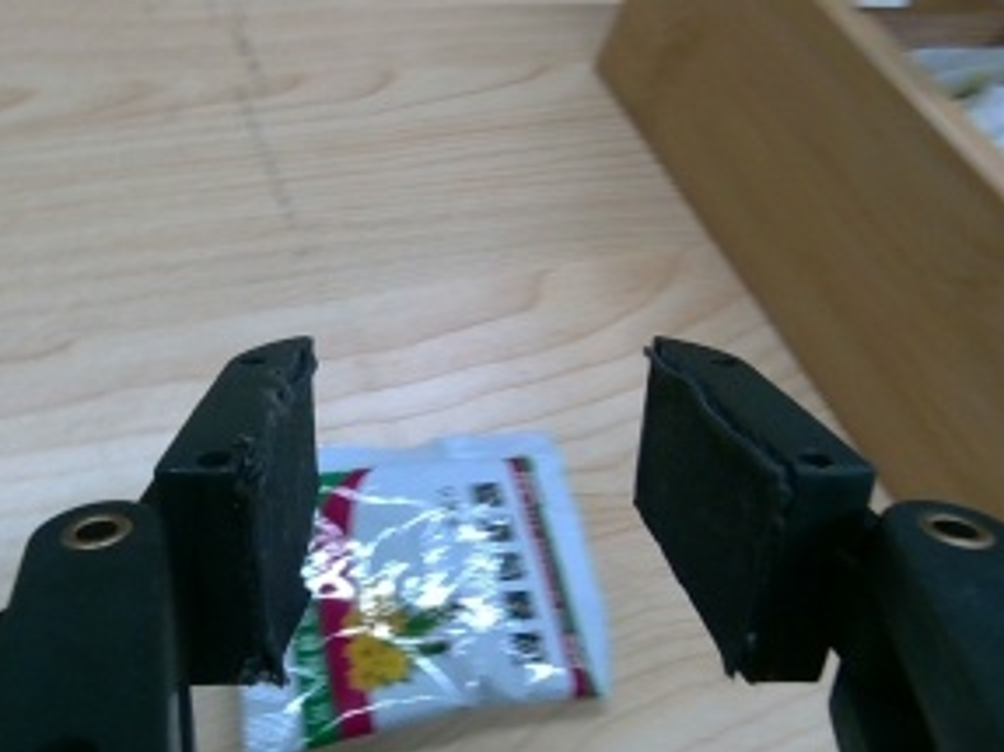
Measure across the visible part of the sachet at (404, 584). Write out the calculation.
Actual span ≈ 6.2 cm
Edges: (375, 448), (432, 715)
Span in pixels = √((432 - 375)² + (715 - 448)²) = 273 px
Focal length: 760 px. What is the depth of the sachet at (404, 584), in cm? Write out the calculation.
Depth = focal length × actual span / span in pixels = 760 × 6.2 / 273 = 17.3 cm
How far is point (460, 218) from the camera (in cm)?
23.4
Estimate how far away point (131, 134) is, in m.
0.223
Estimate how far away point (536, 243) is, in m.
0.235
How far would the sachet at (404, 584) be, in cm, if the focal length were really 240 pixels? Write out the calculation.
Depth = focal length × actual span / span in pixels = 240 × 6.2 / 273 = 5.5 cm
